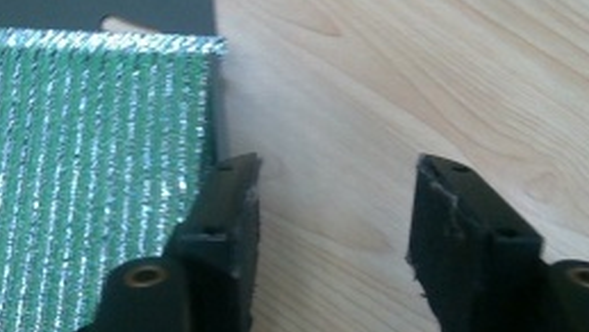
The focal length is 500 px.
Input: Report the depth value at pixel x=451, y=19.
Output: I'd estimate 21.9 centimeters.
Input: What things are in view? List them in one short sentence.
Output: A sparkly green and silver striped item, a dark flat item behind it, a light wood-grain surface and two black gripper fingers are in view.
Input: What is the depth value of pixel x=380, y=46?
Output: That's 21.2 centimeters.
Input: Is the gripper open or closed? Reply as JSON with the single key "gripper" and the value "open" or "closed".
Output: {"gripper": "open"}
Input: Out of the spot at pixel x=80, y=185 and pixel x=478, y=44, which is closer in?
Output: Closer: the spot at pixel x=80, y=185
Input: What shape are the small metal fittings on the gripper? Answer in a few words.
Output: Round, like rings
